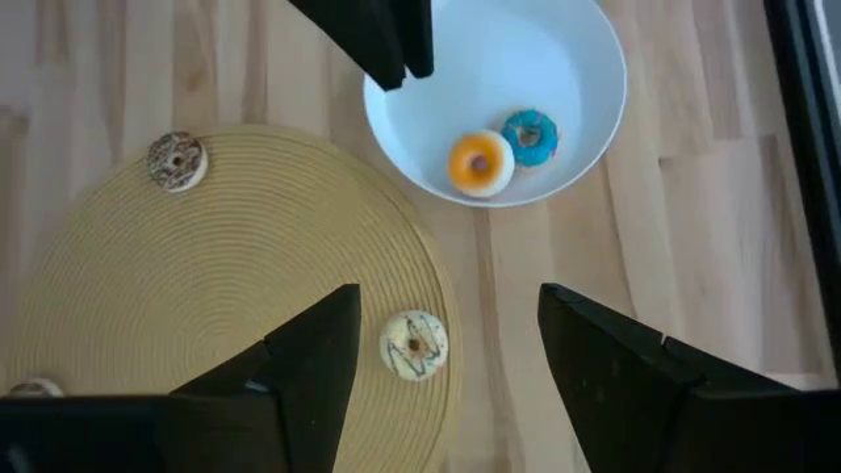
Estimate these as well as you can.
Prompt: Going from the white drizzled donut at <413, 339> to the white plate at <527, 51>, what are the camera-frame left/right, up/down and forward/back distances? (Unit: inches)
Response: right 3.6 in / up 8.7 in / forward 1.5 in

Prompt: Is the hand placed to the left of the small blue donut at <530, 130>? True or false?
Response: true

Prompt: If you start at the small blue donut at <530, 130> and move toward the white drizzled donut at <413, 339> in the picture, do you go down or up?
Response: down

